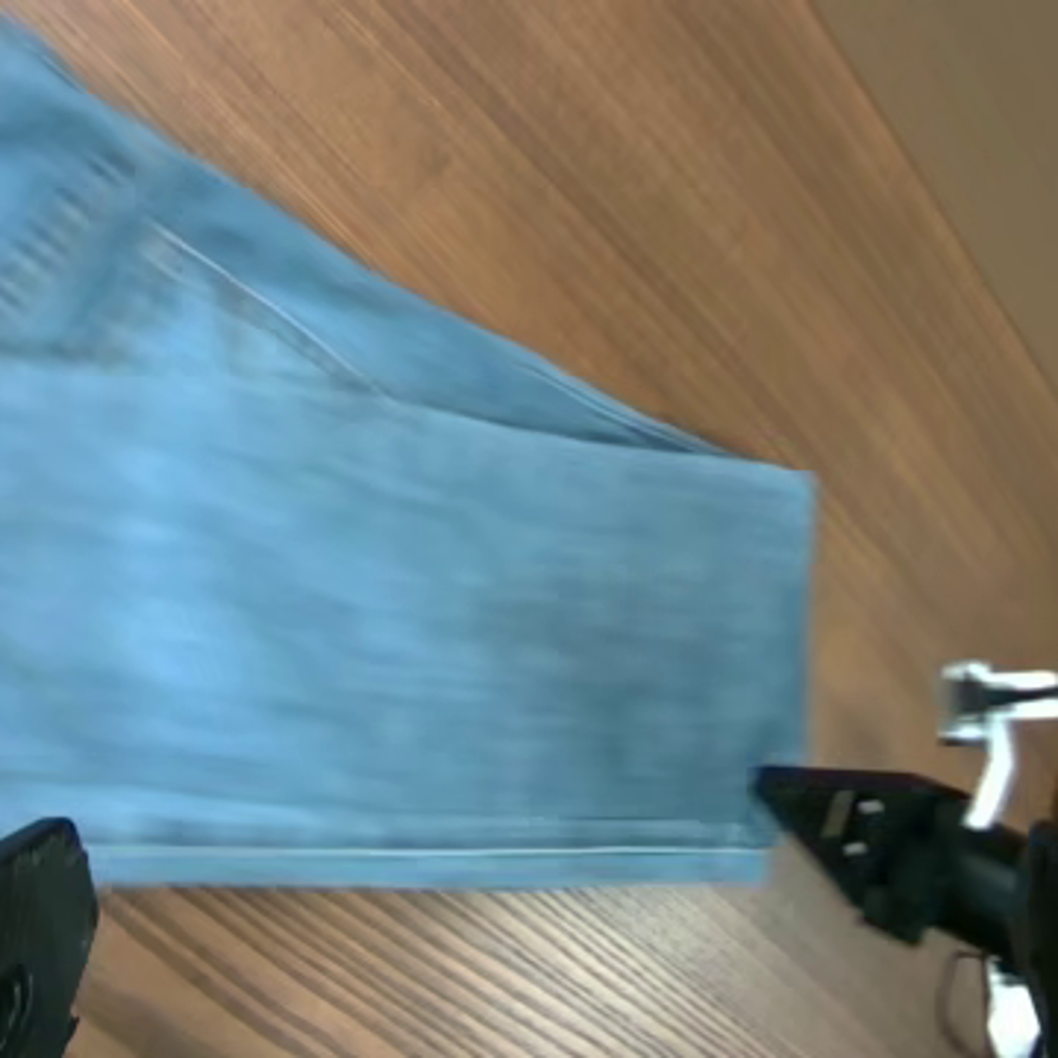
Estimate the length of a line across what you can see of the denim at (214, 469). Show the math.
Actual span ≈ 27.2 cm
Endpoints: (210, 884), (218, 176)
Span in the image = √((218 − 210)² + (884 − 176)²) = 708 px
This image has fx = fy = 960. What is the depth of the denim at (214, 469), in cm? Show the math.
Depth = focal length × actual span / span in the image = 960 × 27.2 / 708 = 36.9 cm
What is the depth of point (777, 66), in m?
0.55
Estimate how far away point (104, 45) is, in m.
0.35
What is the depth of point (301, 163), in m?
0.39
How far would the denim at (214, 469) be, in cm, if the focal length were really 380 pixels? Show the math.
Depth = focal length × actual span / span in the image = 380 × 27.2 / 708 = 14.6 cm
